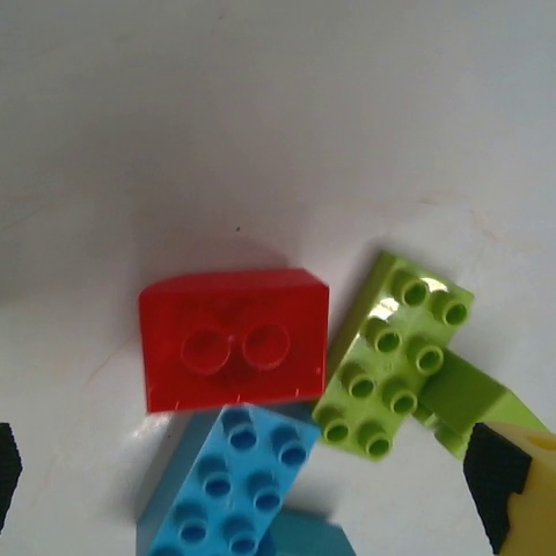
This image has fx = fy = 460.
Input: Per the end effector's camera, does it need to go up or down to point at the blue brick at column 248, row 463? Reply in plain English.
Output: Seen from the hand camera, aiming at the blue brick at column 248, row 463 calls for a shift down.
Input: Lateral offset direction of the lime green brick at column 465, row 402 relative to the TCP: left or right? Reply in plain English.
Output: From the hand's current position, the lime green brick at column 465, row 402 is to the right.
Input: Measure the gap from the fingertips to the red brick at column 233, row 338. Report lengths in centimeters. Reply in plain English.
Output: The straight-line distance between the gripper tips and the red brick at column 233, row 338 is 3.0 cm.
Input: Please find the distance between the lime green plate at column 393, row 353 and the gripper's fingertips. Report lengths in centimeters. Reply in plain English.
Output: The gap from the gripper tips to the lime green plate at column 393, row 353 is around 6.8 cm.
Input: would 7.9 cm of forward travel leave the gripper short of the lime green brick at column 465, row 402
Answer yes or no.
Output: no
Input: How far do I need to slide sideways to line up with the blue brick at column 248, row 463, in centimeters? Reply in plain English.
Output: Seen from the wrist camera, the blue brick at column 248, row 463 is offset from the fingertips by 0.3 cm right.
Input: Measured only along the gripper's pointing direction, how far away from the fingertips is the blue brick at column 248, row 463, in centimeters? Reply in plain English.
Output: The gripper's remaining advance to be level with the blue brick at column 248, row 463 is 2.4 cm.
